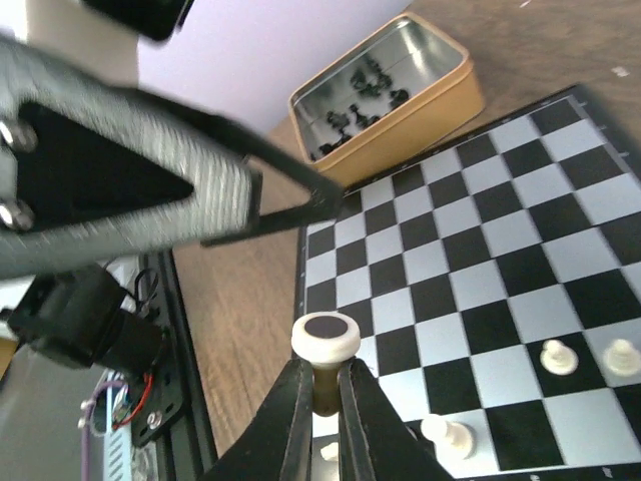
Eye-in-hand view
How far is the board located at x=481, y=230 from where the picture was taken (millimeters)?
It's about 287 mm away.

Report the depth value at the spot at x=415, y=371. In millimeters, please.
Looks like 255 mm.

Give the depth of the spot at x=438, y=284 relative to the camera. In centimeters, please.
About 28.2 cm from the camera.

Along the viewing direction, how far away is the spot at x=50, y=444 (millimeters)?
About 460 mm from the camera.

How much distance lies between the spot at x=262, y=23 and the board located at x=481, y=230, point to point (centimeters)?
About 49.9 cm apart.

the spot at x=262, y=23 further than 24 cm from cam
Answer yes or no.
yes

